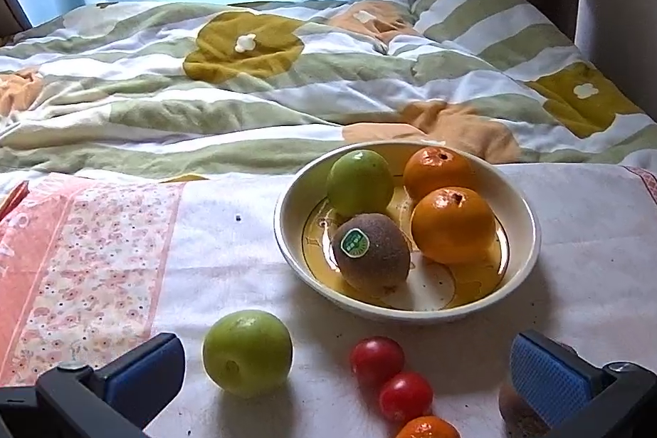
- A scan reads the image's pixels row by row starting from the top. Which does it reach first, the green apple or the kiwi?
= the green apple
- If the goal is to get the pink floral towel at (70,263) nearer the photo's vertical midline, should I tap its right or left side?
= left
